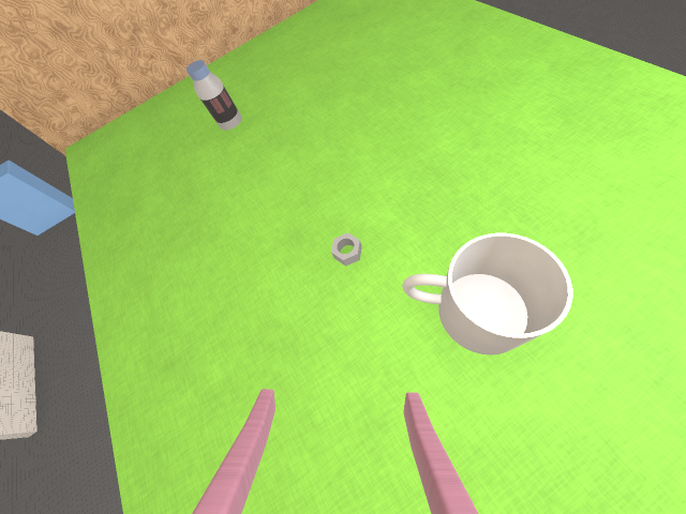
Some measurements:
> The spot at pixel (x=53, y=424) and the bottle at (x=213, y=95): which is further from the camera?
The spot at pixel (x=53, y=424) is the more distant one.
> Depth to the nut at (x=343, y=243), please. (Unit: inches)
I'd estimate 13.9 inches.
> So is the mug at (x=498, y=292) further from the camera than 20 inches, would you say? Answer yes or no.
no
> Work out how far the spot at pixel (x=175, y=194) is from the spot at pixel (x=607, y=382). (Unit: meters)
Straight line: 0.584 meters.
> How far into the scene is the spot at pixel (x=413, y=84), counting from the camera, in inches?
Roughly 18.4 inches from the viewpoint.
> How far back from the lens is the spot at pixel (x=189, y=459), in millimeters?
Roughly 287 millimeters.
